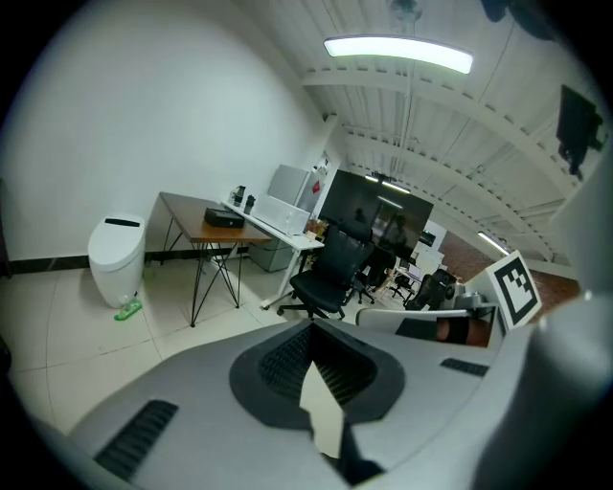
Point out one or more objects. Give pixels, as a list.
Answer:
- strip light [397,53]

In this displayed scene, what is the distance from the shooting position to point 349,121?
2.132 m

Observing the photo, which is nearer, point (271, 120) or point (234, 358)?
point (234, 358)

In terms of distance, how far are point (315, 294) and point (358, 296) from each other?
1.671m

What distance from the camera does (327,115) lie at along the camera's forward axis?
2123mm

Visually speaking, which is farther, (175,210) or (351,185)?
(351,185)

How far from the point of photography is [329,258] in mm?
1538

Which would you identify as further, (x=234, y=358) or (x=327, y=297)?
(x=327, y=297)

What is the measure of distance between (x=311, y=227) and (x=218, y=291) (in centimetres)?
114.2

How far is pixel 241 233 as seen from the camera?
0.894 metres

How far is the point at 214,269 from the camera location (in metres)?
1.520

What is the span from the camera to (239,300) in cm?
130.6

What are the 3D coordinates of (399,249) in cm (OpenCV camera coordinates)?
(99.1, 2.4, 143.5)

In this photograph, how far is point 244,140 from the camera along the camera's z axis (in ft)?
4.389

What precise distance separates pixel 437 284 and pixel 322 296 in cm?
158.4

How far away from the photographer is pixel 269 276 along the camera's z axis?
1.957m

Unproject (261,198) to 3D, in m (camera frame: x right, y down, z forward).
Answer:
(-0.447, -0.467, 1.321)

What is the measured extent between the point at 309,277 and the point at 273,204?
30.23 inches
